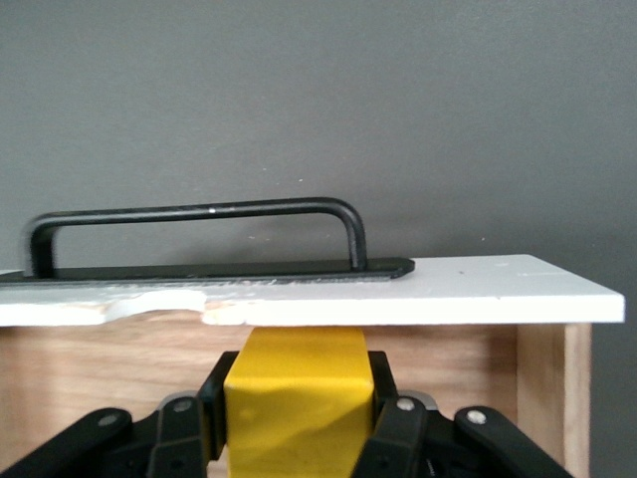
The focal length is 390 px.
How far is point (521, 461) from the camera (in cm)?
9.0
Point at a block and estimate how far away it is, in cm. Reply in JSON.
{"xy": [300, 382], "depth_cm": 12.4}
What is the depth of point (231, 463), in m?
0.127
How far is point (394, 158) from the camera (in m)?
0.292
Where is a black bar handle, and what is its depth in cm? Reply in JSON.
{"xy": [43, 228], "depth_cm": 17.5}
